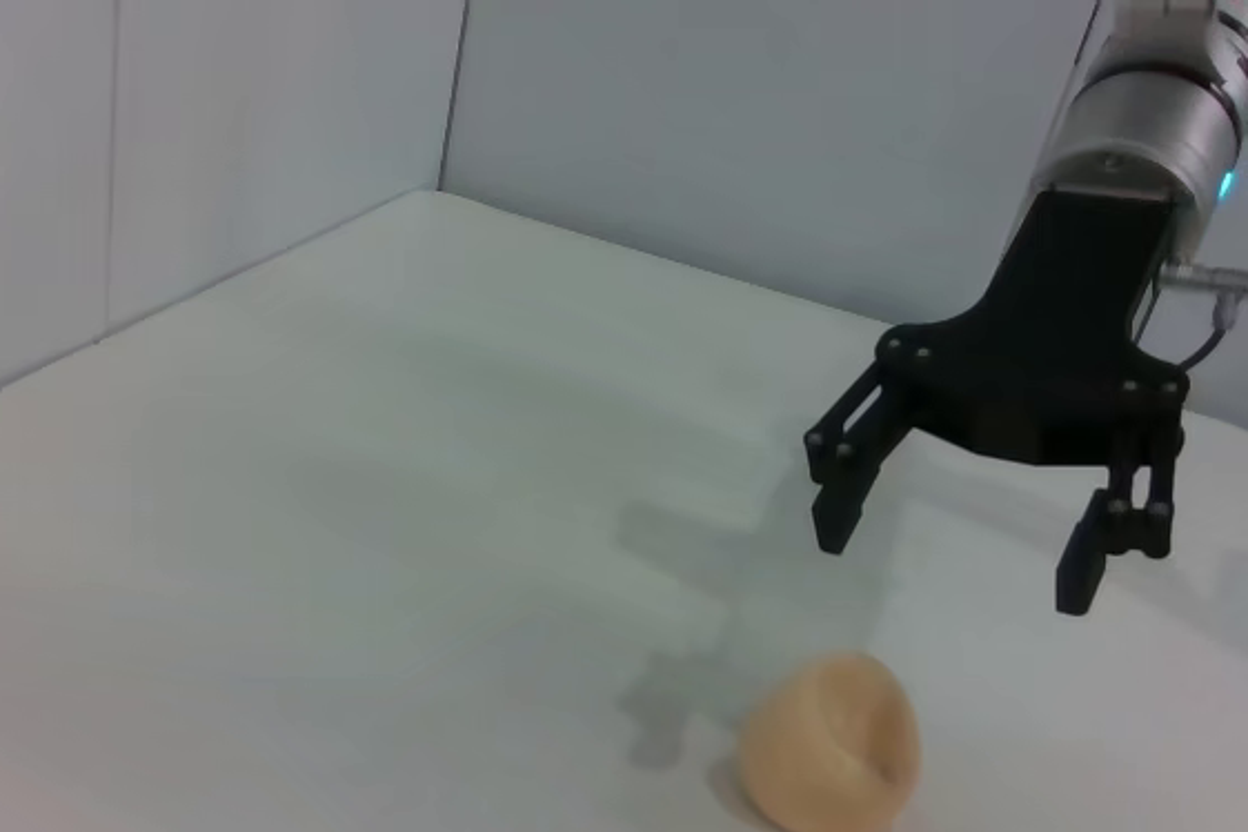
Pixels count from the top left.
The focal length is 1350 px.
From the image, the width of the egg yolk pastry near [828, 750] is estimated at 61 mm.
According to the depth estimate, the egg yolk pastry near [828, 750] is 428 mm from the camera.
